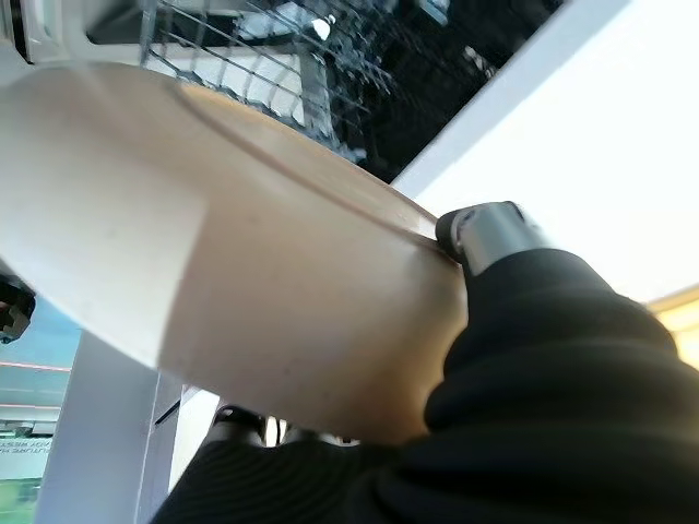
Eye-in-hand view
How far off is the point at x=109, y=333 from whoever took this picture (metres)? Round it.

0.07 metres

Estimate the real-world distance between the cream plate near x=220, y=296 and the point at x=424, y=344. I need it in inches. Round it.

2 inches

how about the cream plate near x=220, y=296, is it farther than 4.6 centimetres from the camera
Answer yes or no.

yes

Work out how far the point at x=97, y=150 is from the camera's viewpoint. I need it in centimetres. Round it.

7 centimetres

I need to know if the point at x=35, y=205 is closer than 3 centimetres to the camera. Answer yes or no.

no

